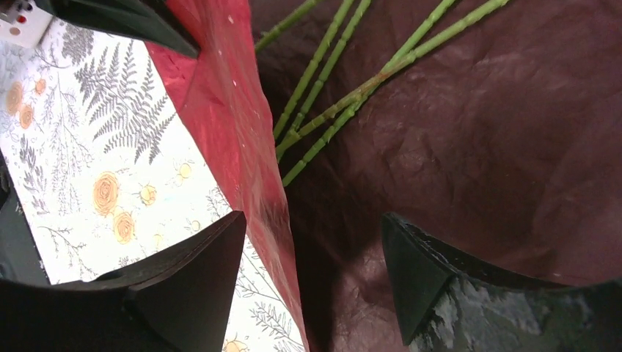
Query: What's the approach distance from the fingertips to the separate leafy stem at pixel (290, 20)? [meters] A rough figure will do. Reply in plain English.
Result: Counting only the direction the gripper points, the separate leafy stem at pixel (290, 20) is ahead of the jaw tips by 0.14 m.
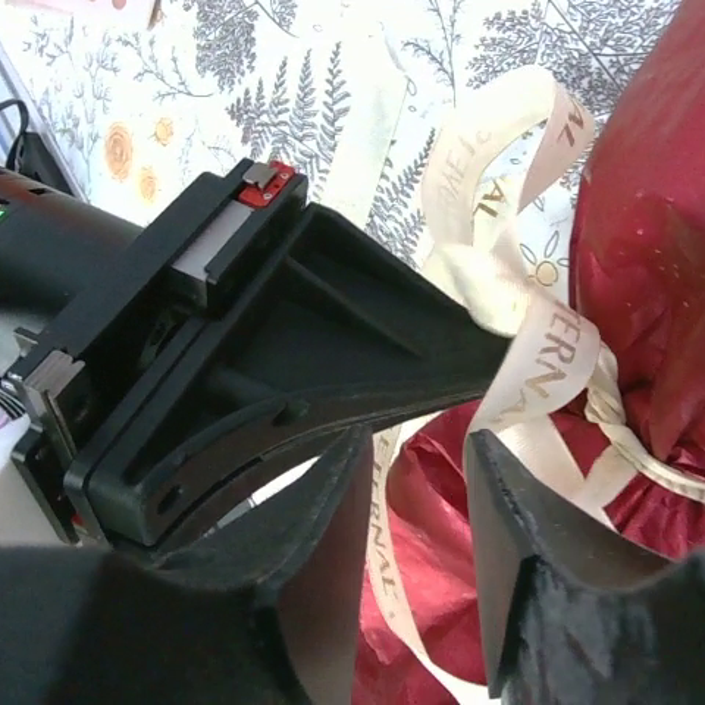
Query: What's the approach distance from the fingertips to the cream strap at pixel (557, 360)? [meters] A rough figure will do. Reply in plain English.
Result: Counting only the direction the gripper points, the cream strap at pixel (557, 360) is ahead of the jaw tips by 0.03 m.
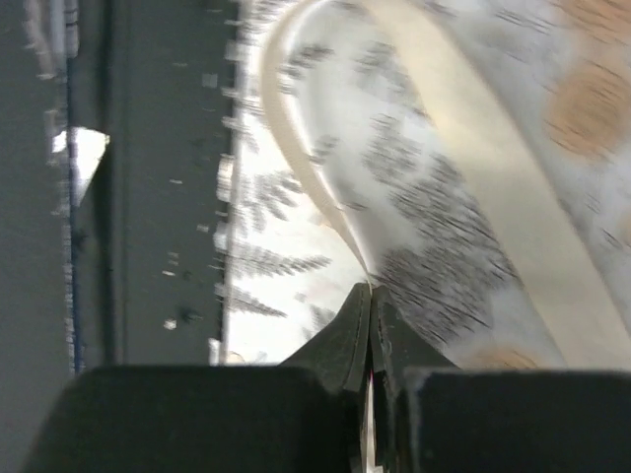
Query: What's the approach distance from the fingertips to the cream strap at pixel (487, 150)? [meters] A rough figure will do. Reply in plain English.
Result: Counting only the direction the gripper points, the cream strap at pixel (487, 150) is ahead of the jaw tips by 0.03 m.
